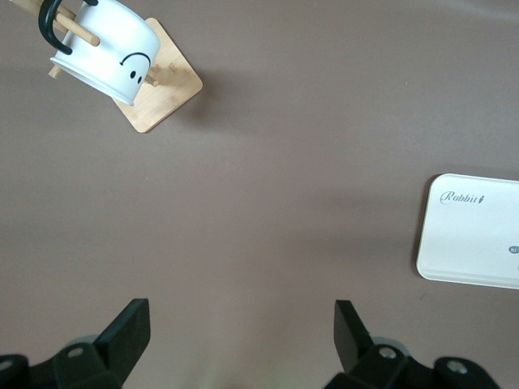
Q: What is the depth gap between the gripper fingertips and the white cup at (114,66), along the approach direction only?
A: 0.193 m.
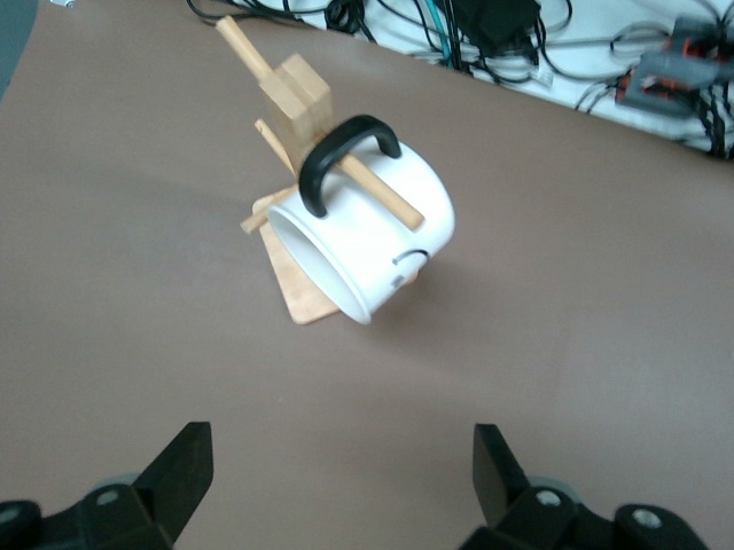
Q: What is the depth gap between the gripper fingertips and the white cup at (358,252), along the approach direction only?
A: 0.090 m.
